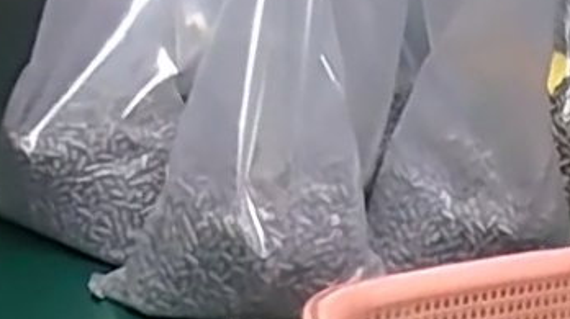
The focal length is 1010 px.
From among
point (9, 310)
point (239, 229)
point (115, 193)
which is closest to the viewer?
point (239, 229)

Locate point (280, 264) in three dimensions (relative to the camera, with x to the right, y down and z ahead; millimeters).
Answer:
(-2, 55, 526)

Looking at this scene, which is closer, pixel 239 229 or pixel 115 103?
pixel 239 229

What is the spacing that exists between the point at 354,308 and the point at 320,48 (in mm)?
151

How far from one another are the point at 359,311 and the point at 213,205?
0.353 feet

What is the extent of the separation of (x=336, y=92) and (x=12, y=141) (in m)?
0.196

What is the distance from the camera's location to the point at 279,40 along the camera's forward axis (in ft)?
1.801

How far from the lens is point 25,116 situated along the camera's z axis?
60.0cm

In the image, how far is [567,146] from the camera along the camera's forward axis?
2.236 ft

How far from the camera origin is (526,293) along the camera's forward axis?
52.7 centimetres

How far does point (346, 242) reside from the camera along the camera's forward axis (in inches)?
21.79

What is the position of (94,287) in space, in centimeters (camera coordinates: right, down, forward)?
(-11.1, 7.4, 59.5)

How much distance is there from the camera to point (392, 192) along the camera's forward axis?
0.627 meters

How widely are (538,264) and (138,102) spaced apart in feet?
0.837

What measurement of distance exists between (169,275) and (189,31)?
0.178 metres

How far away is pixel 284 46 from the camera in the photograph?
54.8cm

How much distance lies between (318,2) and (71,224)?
8.23 inches

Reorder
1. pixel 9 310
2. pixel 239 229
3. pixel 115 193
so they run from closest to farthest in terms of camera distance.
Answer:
1. pixel 239 229
2. pixel 115 193
3. pixel 9 310

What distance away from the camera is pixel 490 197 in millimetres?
598

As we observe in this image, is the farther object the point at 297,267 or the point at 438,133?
the point at 438,133

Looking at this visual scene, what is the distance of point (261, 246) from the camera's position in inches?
20.67

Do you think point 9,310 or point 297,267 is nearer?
point 297,267

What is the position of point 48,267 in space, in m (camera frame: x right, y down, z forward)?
(-0.152, 0.069, 0.655)
